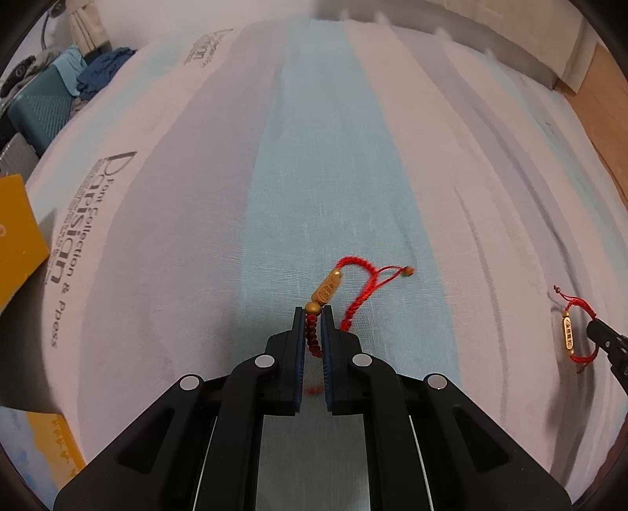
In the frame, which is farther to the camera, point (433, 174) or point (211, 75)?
point (211, 75)

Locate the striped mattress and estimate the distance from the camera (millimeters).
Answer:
(334,165), 210 millimeters

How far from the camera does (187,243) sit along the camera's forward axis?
169mm

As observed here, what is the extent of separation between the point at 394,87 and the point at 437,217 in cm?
26.7

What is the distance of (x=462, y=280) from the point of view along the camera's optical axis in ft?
0.52

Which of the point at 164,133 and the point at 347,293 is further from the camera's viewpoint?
the point at 164,133

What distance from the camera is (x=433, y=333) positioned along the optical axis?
0.14 m

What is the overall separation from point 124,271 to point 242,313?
114 mm

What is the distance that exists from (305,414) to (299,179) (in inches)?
7.01

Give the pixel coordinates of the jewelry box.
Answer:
(16, 236)

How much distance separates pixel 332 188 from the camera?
197 mm

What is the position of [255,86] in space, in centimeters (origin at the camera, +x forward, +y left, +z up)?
(29.5, 8.7, 26.2)

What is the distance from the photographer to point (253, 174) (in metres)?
0.20

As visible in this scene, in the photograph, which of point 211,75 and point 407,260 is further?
point 211,75

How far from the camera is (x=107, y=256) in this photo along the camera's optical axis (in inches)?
6.38

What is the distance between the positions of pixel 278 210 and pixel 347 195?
0.190 ft

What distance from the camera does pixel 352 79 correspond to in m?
0.31

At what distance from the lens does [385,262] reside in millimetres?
165

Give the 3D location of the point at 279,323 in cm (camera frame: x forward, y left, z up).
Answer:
(14.4, 2.0, -4.0)
